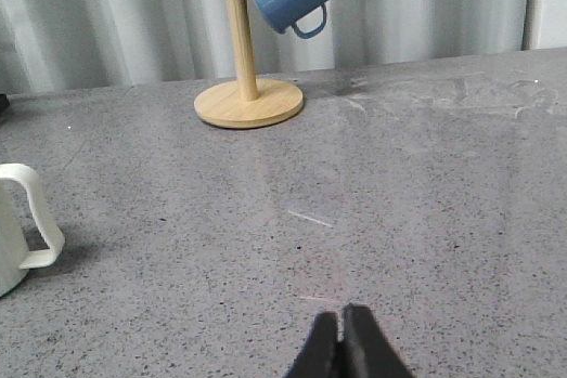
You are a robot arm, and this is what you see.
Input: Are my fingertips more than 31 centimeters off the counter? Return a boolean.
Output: False.
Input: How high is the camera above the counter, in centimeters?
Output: Approx. 23.3 centimeters.
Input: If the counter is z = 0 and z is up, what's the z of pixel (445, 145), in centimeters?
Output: Approx. 0.0 centimeters.
